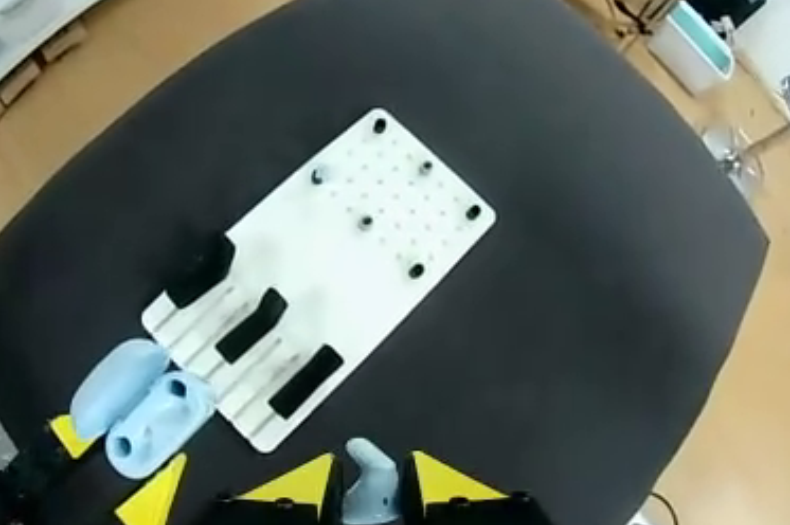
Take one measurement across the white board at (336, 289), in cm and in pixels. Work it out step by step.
Physical span ≈ 15.9 cm
Edge pixels: (256, 207), (384, 339)
Span in the image = √((384 − 256)² + (339 − 207)²) = 184 px
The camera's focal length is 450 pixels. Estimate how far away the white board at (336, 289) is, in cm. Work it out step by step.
Depth = focal length × physical span / span in the image = 450 × 15.9 / 184 = 38.9 cm
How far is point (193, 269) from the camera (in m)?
0.332
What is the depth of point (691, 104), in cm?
156.7
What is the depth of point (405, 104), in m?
0.424
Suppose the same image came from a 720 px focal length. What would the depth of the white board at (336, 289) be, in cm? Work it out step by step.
Depth = focal length × physical span / span in the image = 720 × 15.9 / 184 = 62.2 cm
